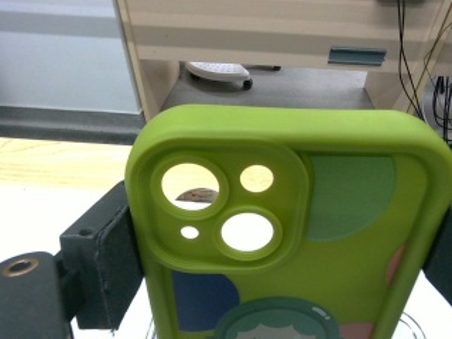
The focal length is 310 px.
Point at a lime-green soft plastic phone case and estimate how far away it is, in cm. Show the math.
Location: (336, 209)
Opposite edges: (133, 221), (439, 221)
Span in pixels = 439 - 133 = 306 px
Actual span ≈ 6.7 cm
Distance = focal length × actual span / span in pixels = 310 × 6.7 / 306 = 6.8 cm
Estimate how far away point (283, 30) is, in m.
1.160
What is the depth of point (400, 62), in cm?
118.9
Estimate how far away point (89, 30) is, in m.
1.185
